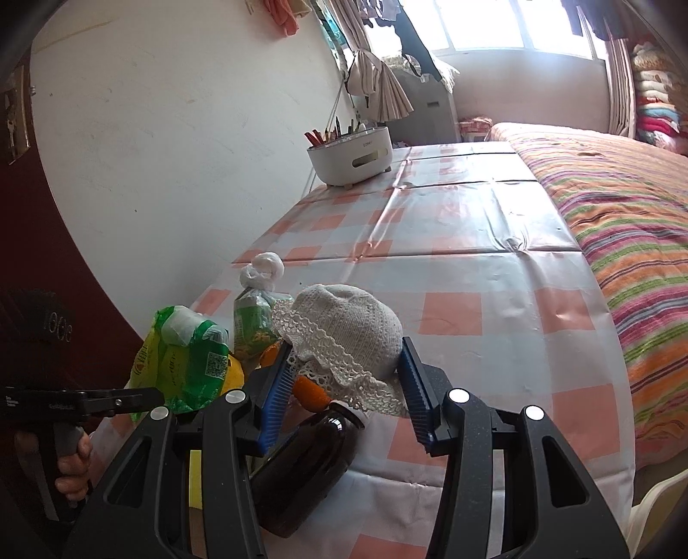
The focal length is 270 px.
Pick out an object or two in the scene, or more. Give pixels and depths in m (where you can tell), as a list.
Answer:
- small tied bag (256,314): 0.243 m
- white pen holder (350,159): 0.568 m
- wrapper (189,357): 0.178 m
- striped bedspread (623,224)
- white lace hat (344,331)
- brown bottle (309,465): 0.120 m

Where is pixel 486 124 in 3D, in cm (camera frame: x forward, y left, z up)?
(163.3, -113.6, 126.4)

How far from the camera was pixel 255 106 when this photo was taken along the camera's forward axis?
0.72 metres

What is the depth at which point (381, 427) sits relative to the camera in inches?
6.43

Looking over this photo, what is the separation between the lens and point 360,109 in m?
1.44

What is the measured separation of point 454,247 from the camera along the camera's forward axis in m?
0.31

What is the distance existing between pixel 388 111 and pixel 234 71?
1.08 meters

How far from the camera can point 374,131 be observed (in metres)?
0.56

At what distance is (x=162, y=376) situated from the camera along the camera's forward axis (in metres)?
0.19

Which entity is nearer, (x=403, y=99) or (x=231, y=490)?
(x=231, y=490)

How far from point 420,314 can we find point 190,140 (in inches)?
27.56

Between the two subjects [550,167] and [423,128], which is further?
[423,128]

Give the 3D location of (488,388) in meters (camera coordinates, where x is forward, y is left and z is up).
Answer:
(0.159, -0.102, -0.077)

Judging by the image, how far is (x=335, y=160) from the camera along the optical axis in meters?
0.57

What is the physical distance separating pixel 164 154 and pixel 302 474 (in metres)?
0.70

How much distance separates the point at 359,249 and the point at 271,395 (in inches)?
11.86

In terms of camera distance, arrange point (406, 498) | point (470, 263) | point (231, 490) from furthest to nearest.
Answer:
point (470, 263)
point (406, 498)
point (231, 490)

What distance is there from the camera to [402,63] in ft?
4.31
